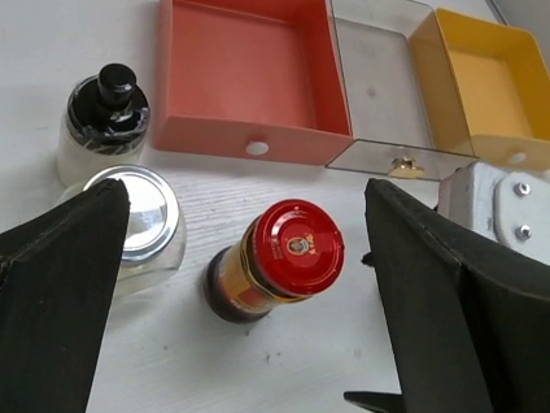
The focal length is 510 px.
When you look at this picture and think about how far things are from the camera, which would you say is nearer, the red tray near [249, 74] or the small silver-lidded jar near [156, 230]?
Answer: The small silver-lidded jar
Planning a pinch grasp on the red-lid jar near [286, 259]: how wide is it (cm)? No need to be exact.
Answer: 6 cm
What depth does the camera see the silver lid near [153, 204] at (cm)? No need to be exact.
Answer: 34 cm
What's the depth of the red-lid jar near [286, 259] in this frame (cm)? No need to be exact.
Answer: 33 cm
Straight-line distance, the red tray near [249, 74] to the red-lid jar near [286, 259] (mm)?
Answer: 277 mm
